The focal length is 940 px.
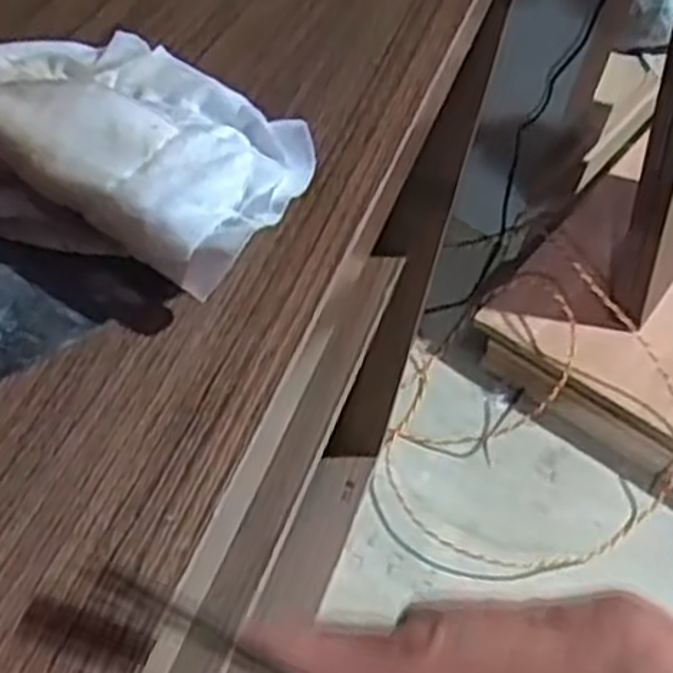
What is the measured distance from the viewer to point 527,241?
1449 millimetres

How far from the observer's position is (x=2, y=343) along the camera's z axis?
297 mm

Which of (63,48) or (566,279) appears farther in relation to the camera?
(566,279)

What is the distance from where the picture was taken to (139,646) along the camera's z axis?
0.245 m

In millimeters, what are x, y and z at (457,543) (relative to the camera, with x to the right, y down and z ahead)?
(147, 252, 1173)

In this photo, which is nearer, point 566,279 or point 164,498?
point 164,498

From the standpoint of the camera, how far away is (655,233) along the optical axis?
152.9 cm

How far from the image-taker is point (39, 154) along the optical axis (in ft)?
1.023

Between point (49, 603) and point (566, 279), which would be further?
point (566, 279)

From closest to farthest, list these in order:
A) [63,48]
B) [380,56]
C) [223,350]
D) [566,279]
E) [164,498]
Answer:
[164,498]
[223,350]
[63,48]
[380,56]
[566,279]

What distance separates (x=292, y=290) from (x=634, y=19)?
1383 millimetres

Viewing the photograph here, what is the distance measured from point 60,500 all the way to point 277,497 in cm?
45.3

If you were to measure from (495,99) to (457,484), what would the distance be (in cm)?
51.1

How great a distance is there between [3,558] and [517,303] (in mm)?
1188

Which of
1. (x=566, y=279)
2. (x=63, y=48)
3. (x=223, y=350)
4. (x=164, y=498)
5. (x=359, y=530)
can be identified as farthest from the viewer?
(x=566, y=279)

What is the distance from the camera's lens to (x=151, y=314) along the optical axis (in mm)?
313

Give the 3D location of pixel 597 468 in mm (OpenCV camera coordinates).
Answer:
(347, 175, 1282)

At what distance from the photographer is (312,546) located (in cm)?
114.3

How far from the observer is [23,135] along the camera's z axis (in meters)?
0.315

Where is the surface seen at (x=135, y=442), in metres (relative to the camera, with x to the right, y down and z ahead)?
(-0.060, 0.032, 0.282)

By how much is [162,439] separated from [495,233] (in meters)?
1.265

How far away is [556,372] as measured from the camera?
1275 mm

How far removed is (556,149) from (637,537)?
0.558m
